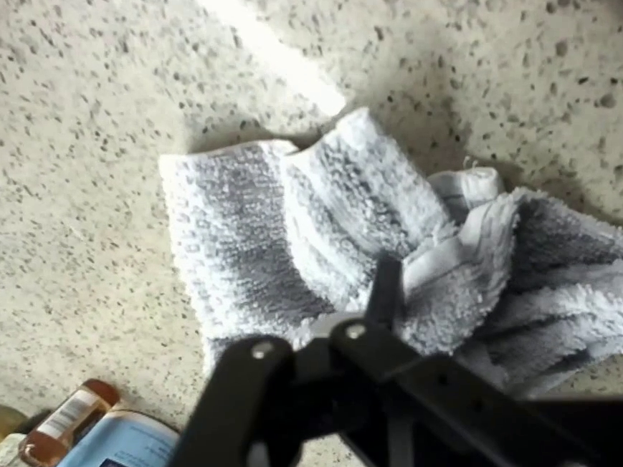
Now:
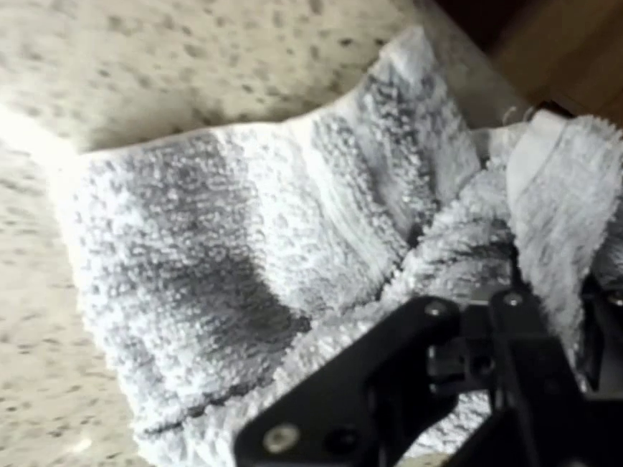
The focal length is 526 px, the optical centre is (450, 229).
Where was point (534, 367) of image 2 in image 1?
on the gripper
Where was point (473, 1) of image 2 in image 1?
out of view
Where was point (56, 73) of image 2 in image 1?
[355, 94]
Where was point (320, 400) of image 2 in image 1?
on the gripper
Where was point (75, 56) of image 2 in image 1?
[368, 82]
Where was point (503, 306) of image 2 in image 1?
on the gripper
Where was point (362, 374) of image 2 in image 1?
on the gripper
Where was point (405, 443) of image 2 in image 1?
on the gripper
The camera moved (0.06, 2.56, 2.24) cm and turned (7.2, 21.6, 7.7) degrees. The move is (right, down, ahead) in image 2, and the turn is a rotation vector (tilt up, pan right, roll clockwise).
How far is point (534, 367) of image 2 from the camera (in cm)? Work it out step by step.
Same point in image 1: it moves with the camera, so can't triangulate
Depth ≈ 9.6 cm
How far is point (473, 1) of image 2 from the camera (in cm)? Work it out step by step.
Same point in image 1: out of view, so can't triangulate
Depth ≈ 89.1 cm
